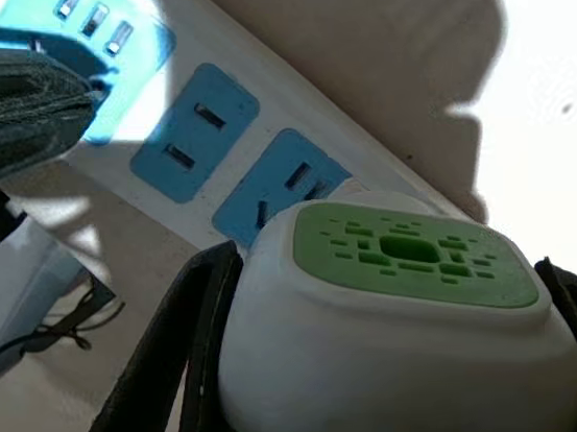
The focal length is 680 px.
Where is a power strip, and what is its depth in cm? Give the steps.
Position in the image: (218, 141)
Edges: (106, 186), (241, 26)
Apparent size = √((241 − 106)² + (186 − 26)²) = 209 px
Physical size ≈ 5.4 cm
Depth = focal length × physical size / apparent size = 680 × 5.4 / 209 = 17.6 cm
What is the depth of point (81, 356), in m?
1.141
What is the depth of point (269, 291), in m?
0.088
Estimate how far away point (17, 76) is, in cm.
13.1
